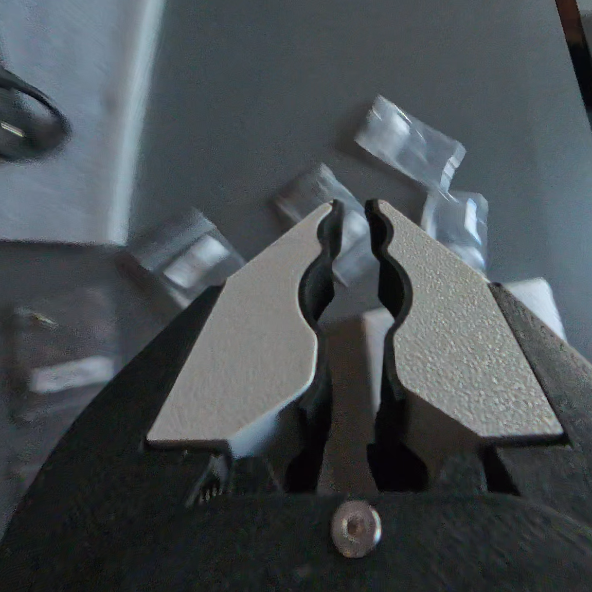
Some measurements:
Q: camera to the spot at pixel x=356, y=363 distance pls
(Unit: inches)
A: 9 in
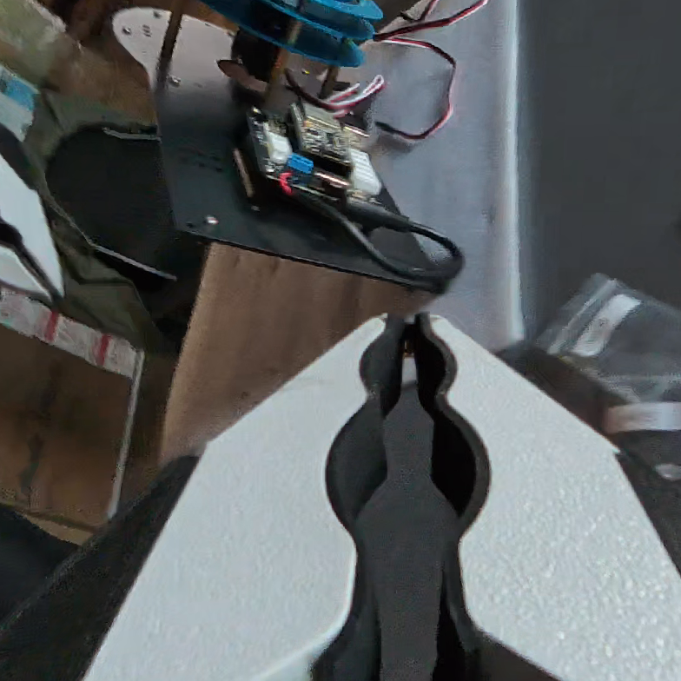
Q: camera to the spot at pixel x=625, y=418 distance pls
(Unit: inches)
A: 9 in
